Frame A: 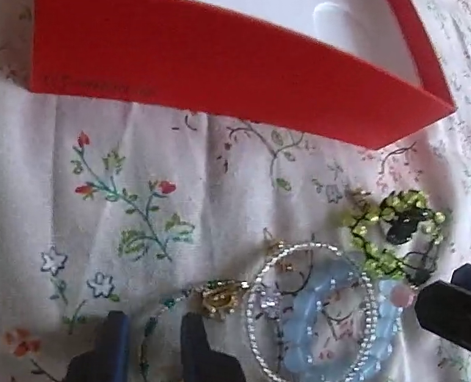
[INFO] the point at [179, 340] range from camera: 11.9 centimeters.
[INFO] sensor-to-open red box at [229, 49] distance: 11.4 centimeters.
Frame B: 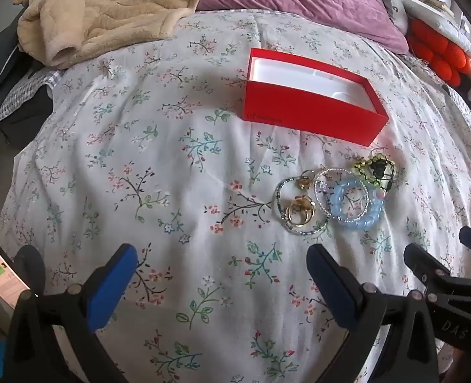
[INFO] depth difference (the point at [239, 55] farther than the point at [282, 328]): 18.1 centimeters.
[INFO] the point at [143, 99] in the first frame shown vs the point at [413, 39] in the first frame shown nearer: The point at [143, 99] in the first frame shown.
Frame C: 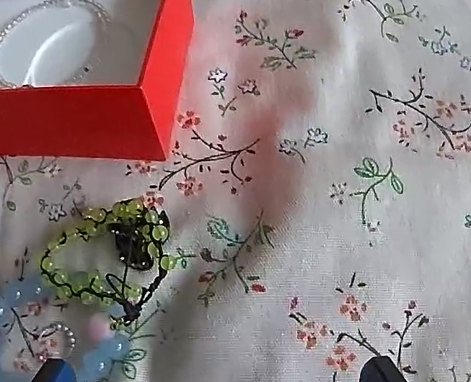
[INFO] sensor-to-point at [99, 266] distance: 18.0 centimeters.
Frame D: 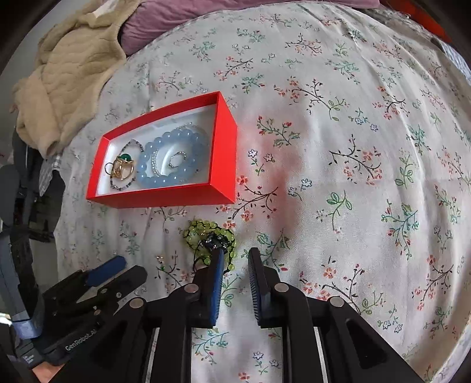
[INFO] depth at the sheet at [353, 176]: 13.6 centimeters.
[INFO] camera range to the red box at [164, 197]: 15.4 centimeters.
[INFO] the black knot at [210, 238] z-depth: 15.9 centimeters.
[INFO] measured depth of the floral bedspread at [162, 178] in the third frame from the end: 18.9 centimeters.
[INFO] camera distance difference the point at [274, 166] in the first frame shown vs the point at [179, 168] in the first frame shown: 2.2 centimeters.
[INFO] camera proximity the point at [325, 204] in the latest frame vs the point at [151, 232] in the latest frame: The point at [325, 204] in the latest frame.
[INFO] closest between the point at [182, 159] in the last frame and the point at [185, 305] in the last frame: The point at [185, 305] in the last frame.
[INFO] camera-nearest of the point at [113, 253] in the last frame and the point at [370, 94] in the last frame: The point at [370, 94] in the last frame.
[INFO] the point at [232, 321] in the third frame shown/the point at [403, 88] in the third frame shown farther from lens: The point at [403, 88] in the third frame shown.
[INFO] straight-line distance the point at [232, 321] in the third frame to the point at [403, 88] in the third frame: 14.1 centimeters.
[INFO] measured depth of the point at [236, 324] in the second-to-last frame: 16.4 centimeters.
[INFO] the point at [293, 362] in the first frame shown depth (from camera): 13.9 centimeters.
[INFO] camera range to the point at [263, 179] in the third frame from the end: 19.2 centimeters.
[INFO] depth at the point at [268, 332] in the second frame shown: 12.8 centimeters.
